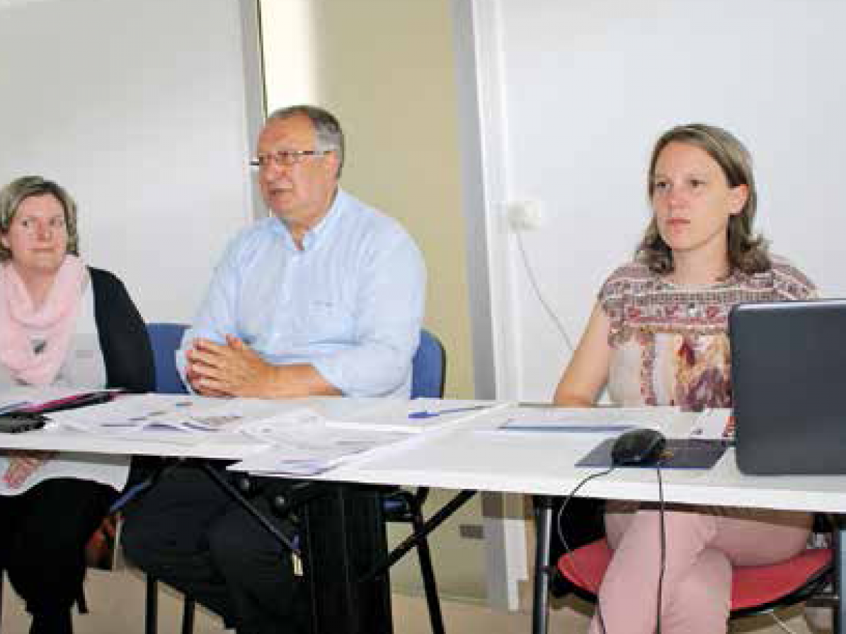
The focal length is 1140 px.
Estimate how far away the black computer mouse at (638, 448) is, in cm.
164.4
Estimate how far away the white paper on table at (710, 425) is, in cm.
186.2
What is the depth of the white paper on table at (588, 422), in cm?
199.2
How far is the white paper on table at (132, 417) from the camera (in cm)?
227.0
